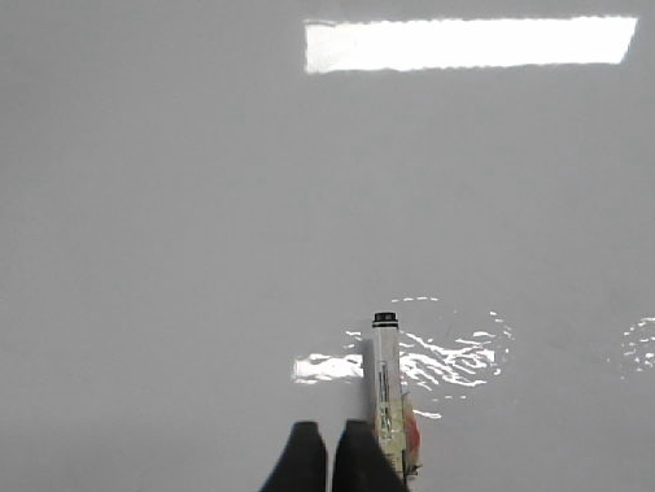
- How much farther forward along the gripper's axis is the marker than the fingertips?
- 21.1 centimeters
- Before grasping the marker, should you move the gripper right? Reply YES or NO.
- YES
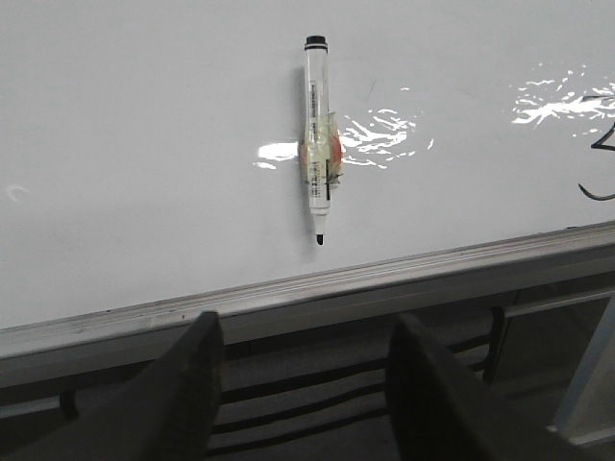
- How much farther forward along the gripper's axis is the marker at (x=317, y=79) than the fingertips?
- 22.0 centimeters
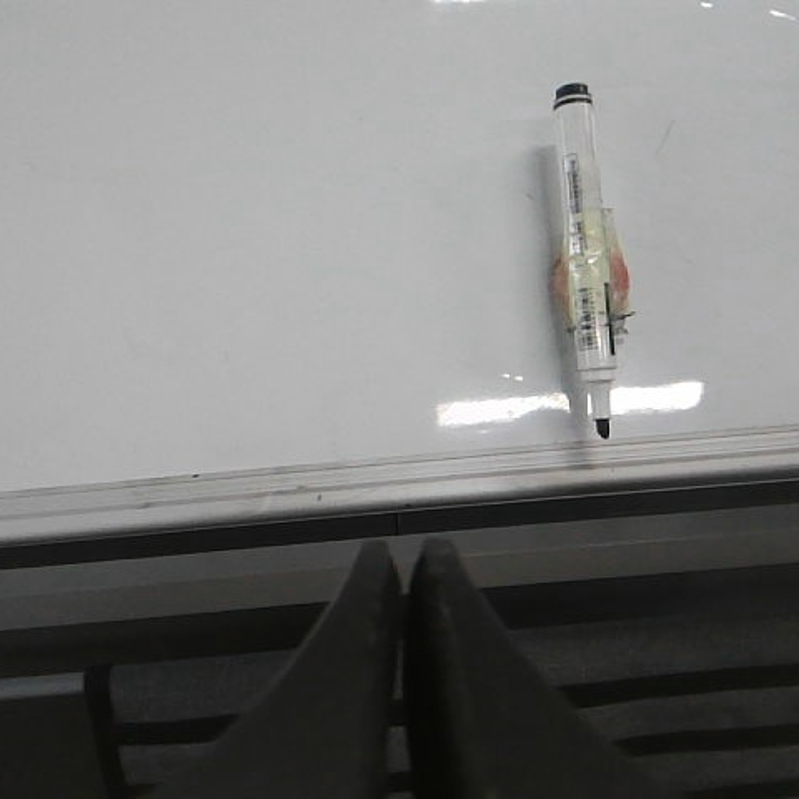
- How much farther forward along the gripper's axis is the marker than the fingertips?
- 20.6 centimeters
